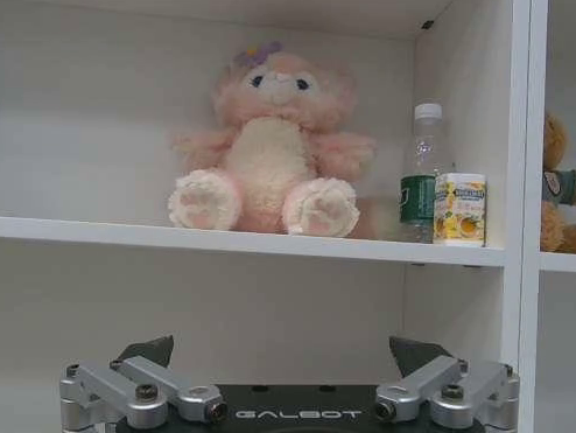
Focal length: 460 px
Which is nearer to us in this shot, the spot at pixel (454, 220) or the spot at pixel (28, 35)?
The spot at pixel (454, 220)
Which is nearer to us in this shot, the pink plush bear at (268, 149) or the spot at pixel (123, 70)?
The pink plush bear at (268, 149)
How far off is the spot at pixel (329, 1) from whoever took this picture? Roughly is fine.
Approximately 25 inches
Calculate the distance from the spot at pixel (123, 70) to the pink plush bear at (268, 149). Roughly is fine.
Approximately 11 inches
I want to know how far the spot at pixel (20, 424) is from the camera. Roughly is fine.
Approximately 23 inches
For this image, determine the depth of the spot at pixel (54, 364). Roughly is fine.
Approximately 24 inches
